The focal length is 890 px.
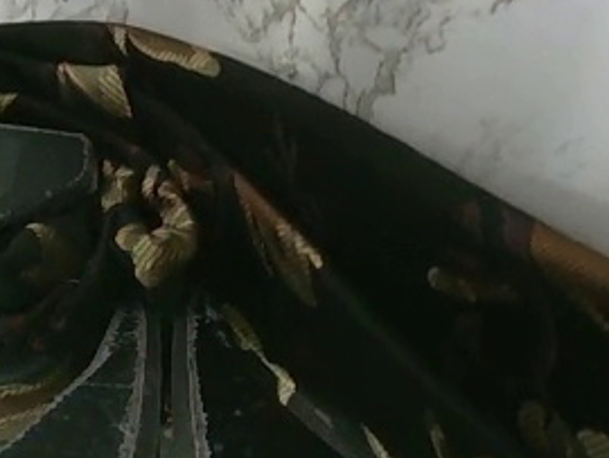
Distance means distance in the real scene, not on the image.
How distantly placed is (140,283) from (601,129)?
68 mm

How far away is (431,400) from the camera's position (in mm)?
113

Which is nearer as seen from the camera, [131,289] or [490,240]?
[490,240]

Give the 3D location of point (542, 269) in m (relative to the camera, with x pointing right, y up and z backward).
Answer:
(0.026, -0.004, -0.102)

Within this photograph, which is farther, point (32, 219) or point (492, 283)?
point (32, 219)

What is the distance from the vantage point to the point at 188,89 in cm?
13.2

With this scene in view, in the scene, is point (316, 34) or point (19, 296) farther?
point (19, 296)

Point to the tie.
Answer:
(436, 280)

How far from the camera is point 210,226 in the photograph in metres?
0.13

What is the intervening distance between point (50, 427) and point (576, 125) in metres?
0.06

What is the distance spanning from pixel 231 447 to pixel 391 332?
1.49 inches

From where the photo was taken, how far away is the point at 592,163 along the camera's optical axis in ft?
0.33

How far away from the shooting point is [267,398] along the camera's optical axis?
0.10m

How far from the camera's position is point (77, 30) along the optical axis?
0.485ft

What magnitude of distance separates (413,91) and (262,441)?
0.159ft

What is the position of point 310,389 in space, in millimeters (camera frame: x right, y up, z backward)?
(0, -22, -126)

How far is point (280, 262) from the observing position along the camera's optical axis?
0.13 metres

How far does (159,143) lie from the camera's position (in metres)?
0.14
